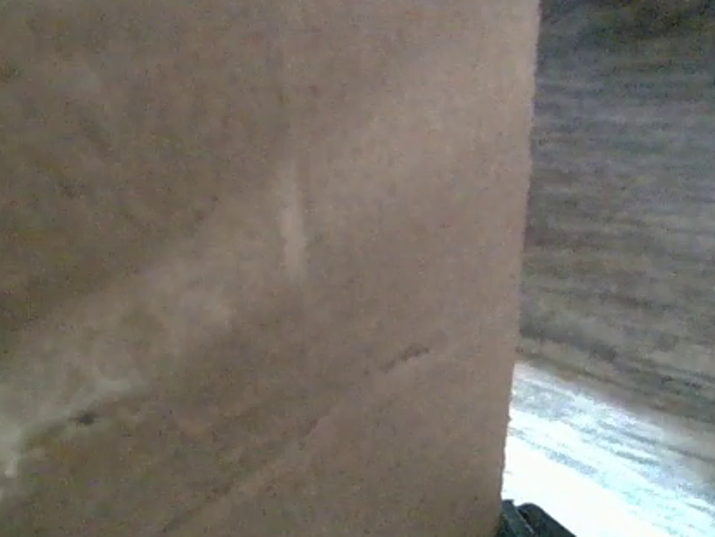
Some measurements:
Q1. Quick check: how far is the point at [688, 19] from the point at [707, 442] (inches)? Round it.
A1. Somewhere around 3 in.

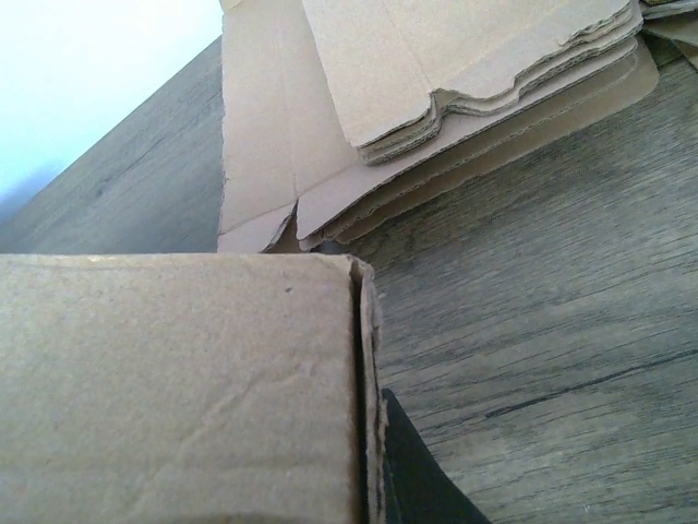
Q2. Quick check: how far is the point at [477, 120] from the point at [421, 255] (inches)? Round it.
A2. Somewhere around 3 in.

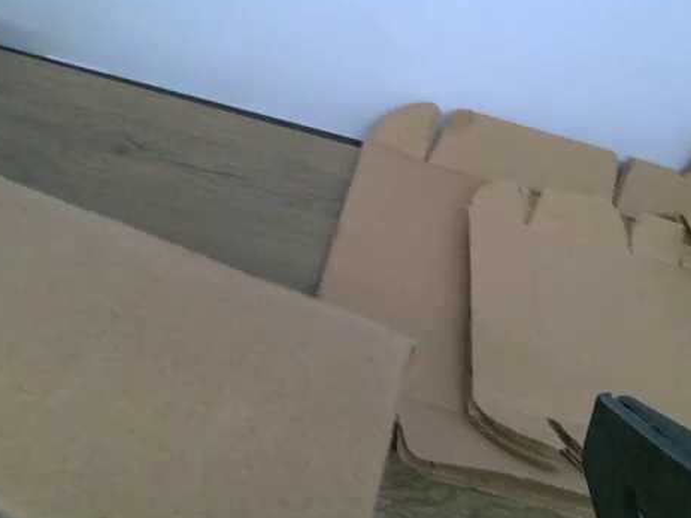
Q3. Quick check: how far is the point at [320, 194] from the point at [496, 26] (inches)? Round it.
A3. Somewhere around 8 in.

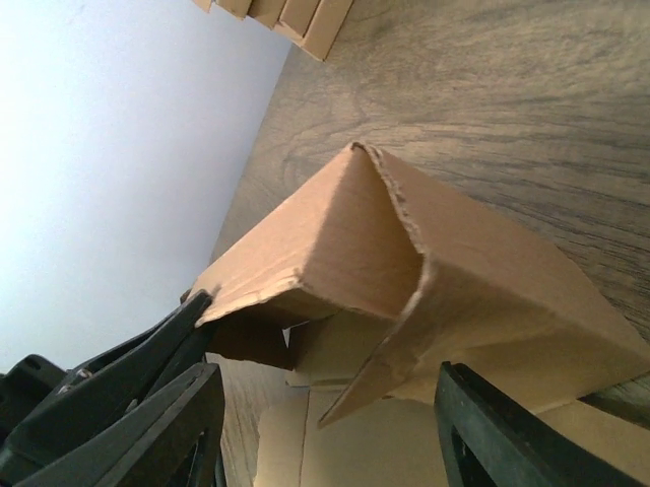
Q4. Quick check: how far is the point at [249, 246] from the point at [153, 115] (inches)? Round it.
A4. Somewhere around 23 in.

